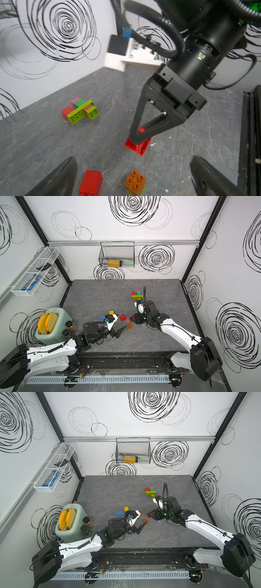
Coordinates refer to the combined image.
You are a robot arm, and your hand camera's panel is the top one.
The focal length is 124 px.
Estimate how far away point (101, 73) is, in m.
0.70
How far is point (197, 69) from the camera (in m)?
0.15
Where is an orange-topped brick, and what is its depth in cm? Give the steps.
Position in the image: (135, 181)
Edges: (126, 179), (143, 190)
Size in pixels = √((143 − 126)² + (190 − 179)²) = 20 px
Actual size ≈ 3.7 cm
Depth = focal length × actual size / size in pixels = 124 × 3.7 / 20 = 22.9 cm
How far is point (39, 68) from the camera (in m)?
0.53
